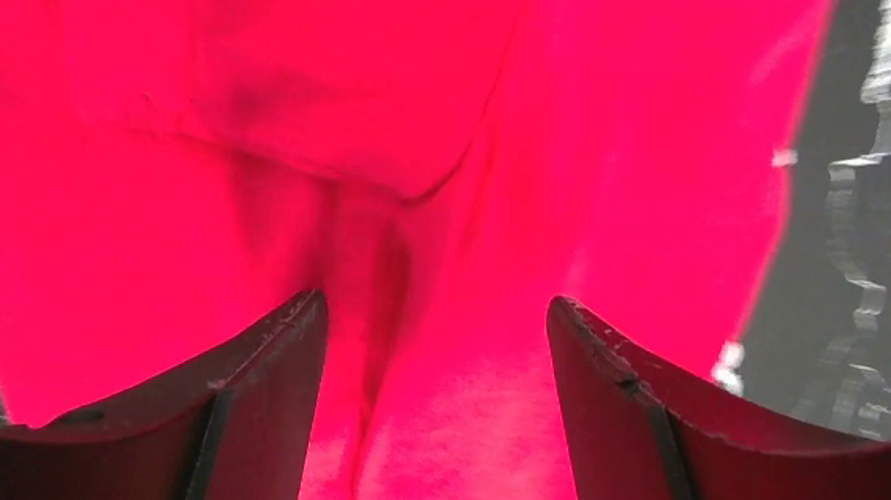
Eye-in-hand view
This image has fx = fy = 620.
<question>Distance between end-effector fingertips and the red cloth at (x=451, y=86)? Tell me briefly.</question>
<answer>approx 5.3 cm</answer>
